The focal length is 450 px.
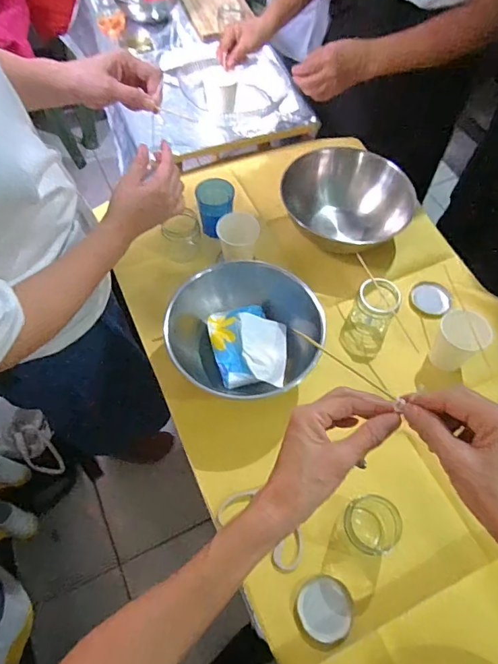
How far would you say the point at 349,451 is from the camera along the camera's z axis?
1.146 feet

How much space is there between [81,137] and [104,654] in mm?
1935

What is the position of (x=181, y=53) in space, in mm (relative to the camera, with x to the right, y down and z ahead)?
(-167, -690, 1117)

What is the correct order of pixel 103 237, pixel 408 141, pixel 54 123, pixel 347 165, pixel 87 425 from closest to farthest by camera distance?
pixel 103 237
pixel 347 165
pixel 408 141
pixel 87 425
pixel 54 123

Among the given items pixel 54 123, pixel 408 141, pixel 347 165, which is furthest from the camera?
pixel 54 123

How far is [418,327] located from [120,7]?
43.05 inches

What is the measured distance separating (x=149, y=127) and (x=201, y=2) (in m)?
0.463

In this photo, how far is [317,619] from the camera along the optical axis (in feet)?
1.873

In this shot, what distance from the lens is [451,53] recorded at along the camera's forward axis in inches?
32.55

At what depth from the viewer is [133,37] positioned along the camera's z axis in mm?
1144

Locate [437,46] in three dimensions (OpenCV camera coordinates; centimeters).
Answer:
(34.3, -51.9, 82.4)

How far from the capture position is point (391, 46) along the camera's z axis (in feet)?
2.735

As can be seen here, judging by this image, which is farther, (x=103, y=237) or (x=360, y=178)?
(x=360, y=178)

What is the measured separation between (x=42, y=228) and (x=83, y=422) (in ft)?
2.667

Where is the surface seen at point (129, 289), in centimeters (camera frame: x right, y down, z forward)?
(-21.1, -7.5, 79.8)

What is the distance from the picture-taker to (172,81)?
987 mm

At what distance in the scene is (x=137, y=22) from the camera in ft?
3.739

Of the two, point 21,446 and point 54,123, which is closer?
point 21,446

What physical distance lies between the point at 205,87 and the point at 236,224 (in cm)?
39.0

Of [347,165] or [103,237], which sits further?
[347,165]

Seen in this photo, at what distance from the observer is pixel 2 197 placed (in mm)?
473

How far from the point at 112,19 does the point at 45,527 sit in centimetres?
131.8

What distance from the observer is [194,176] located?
3.070 feet
